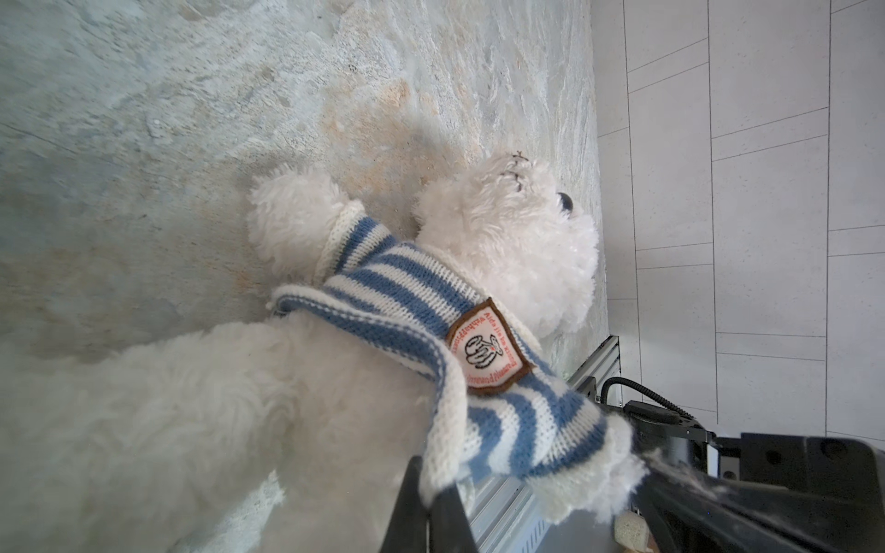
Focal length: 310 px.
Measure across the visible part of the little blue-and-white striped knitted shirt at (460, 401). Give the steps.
Real size ≈ 14.4 cm
Opposite edges: (317, 268), (574, 508)
Size in the image = sqrt((574 - 317)^2 + (508 - 268)^2) = 352 px
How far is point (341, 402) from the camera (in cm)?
11.0
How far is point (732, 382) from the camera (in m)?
0.589
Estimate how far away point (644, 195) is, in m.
0.633
